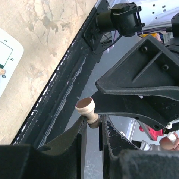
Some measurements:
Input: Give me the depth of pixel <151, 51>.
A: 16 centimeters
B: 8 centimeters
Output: A
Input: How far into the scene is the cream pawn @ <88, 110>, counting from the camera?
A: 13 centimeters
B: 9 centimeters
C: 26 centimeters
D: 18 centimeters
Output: A
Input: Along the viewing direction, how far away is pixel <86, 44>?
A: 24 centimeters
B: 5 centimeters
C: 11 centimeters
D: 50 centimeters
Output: D
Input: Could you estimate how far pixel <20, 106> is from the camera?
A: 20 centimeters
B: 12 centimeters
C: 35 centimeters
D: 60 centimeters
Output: C
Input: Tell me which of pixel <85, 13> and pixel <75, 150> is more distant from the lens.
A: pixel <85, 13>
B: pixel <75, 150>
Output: A
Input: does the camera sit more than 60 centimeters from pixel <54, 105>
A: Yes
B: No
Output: B
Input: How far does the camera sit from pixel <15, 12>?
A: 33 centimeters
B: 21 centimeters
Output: A
